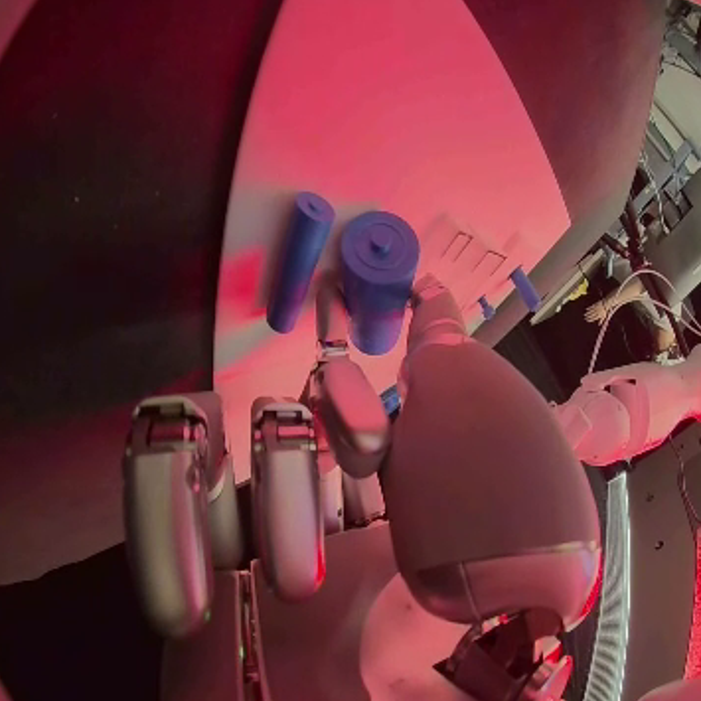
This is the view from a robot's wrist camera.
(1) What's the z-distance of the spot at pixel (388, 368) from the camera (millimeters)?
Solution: In camera coordinates, the spot at pixel (388, 368) has a depth of 286 mm.
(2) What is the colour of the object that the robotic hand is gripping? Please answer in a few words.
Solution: Blue or bluish purple
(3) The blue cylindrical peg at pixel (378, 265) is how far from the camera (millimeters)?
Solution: Measured from the camera, the blue cylindrical peg at pixel (378, 265) is 101 mm away.
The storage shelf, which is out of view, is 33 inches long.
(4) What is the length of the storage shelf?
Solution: The storage shelf is 33 inches long.
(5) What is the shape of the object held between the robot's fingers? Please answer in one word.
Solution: Cylinder
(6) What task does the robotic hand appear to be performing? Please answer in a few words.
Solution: Grasping a peg-like object
